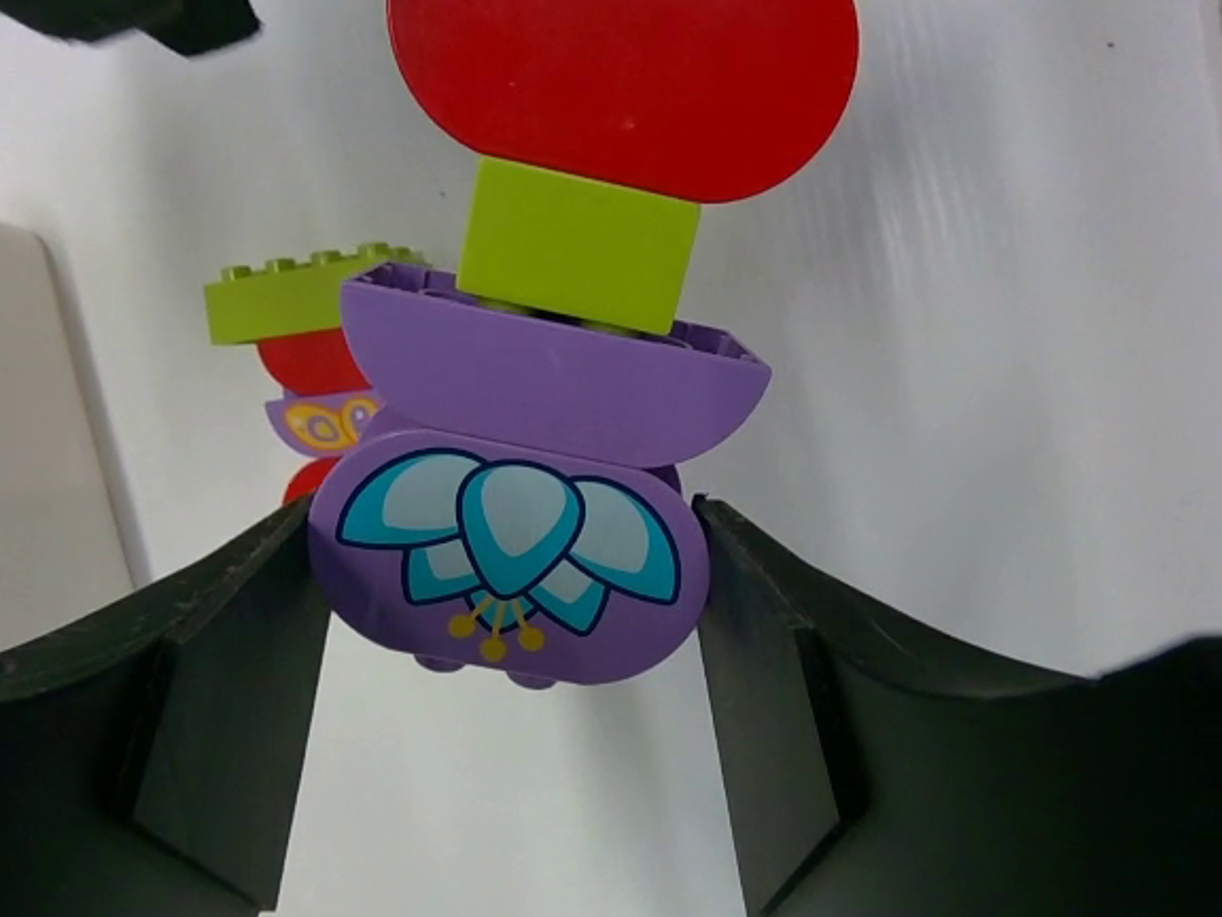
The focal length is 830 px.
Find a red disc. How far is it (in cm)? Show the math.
Position in the image: (662, 49)
Edges: (395, 54), (858, 54)
Apparent span = 858 − 395 = 463 px
Physical span ≈ 6.1 cm
Distance = focal length × physical span / apparent span = 830 × 6.1 / 463 = 10.9 cm
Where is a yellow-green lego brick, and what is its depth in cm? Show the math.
Position in the image: (559, 245)
Edges: (469, 223), (684, 271)
Apparent span = √((684 − 469)² + (271 − 223)²) = 220 px
Physical span ≈ 3.1 cm
Distance = focal length × physical span / apparent span = 830 × 3.1 / 220 = 11.7 cm
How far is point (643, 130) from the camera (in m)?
0.110
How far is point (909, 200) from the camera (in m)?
0.231
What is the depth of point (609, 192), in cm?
11.3
